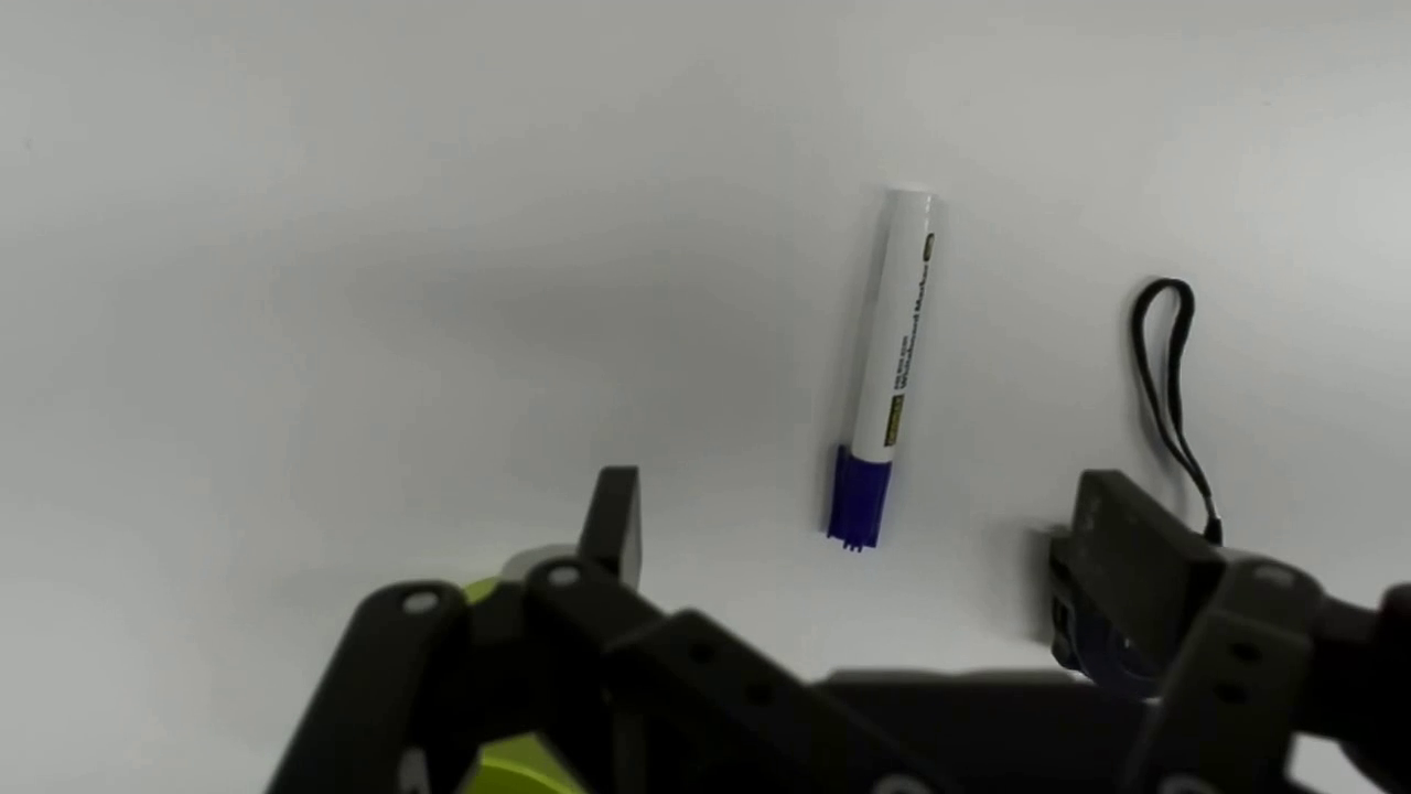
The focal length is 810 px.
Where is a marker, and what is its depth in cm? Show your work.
Position in the image: (864, 455)
Edge pixels: (846, 547), (920, 192)
Apparent size = √((920 - 846)² + (547 - 192)²) = 363 px
Actual size ≈ 13.2 cm
Distance from the camera = focal length × actual size / apparent size = 810 × 13.2 / 363 = 29.5 cm
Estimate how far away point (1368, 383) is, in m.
0.305
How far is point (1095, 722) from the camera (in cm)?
8.9
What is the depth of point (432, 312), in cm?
28.0
